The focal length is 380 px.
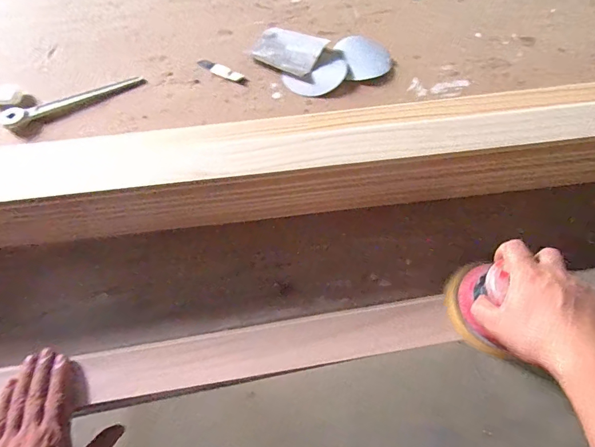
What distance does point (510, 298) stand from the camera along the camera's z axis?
371 mm

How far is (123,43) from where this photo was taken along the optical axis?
2.524 ft

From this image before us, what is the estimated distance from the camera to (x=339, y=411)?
4.421ft

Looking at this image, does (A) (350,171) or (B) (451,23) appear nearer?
(A) (350,171)

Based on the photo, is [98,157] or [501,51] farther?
[501,51]

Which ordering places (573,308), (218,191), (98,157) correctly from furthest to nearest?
(98,157) → (218,191) → (573,308)

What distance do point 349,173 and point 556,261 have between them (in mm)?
242

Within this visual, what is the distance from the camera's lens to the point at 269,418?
1.312 m

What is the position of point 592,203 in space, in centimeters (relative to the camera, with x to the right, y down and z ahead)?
(42.9, -2.9, 54.6)

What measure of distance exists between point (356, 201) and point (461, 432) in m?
1.168

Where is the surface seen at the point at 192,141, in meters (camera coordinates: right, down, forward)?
(-0.173, -0.135, 0.617)

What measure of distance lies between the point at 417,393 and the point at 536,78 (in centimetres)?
109.7

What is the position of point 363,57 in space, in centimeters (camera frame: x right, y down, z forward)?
(12.4, -31.3, 70.9)

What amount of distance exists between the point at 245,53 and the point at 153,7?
0.268m

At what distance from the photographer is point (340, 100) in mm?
683

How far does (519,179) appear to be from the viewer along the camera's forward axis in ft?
1.756

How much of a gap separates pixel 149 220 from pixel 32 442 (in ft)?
0.882

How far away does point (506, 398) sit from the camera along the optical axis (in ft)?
4.178

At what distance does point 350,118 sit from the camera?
0.630 m

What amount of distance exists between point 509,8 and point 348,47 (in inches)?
15.29

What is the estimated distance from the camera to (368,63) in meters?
0.700

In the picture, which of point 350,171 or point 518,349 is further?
point 350,171

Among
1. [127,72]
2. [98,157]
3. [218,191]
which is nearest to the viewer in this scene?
[218,191]
